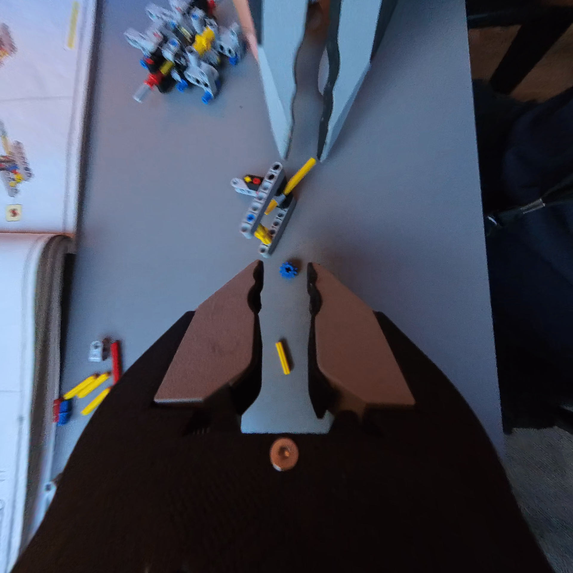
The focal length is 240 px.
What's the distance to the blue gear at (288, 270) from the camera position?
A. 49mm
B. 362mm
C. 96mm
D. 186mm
D

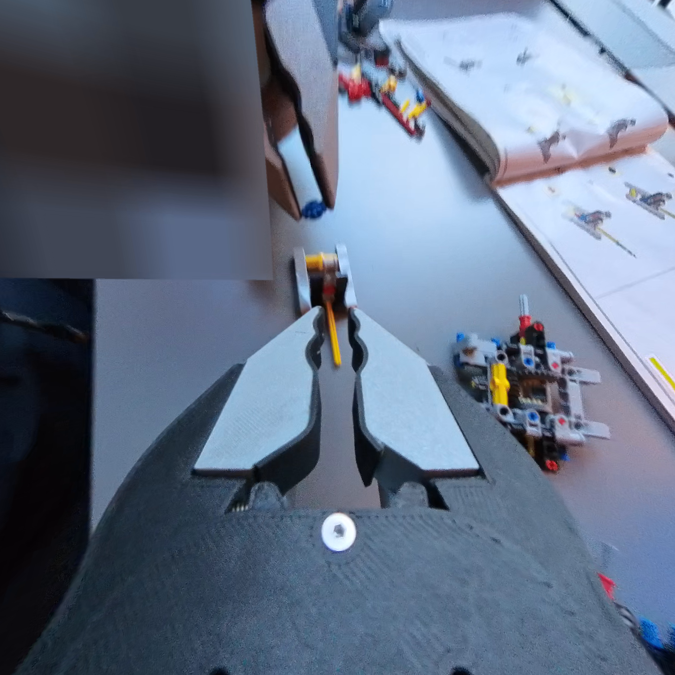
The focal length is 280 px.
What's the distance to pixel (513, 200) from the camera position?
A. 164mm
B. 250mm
B

